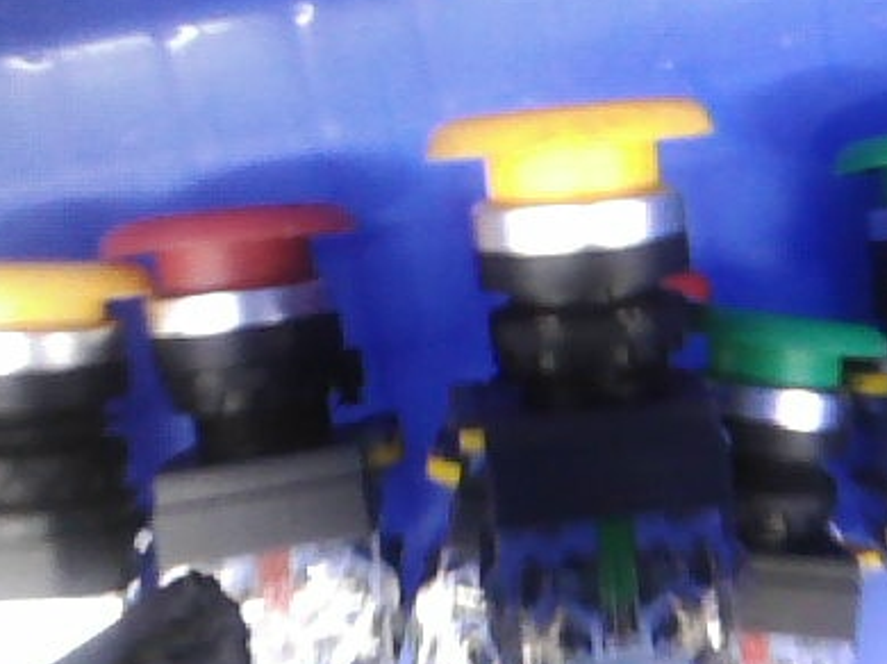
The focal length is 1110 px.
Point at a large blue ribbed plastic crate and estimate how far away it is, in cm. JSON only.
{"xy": [112, 60], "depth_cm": 19.9}
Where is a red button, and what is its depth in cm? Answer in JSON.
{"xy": [249, 246], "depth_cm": 17.2}
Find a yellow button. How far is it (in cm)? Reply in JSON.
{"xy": [581, 151], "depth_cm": 14.6}
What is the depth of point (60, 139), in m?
0.197
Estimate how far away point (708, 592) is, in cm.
15.6
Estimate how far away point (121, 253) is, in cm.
16.9
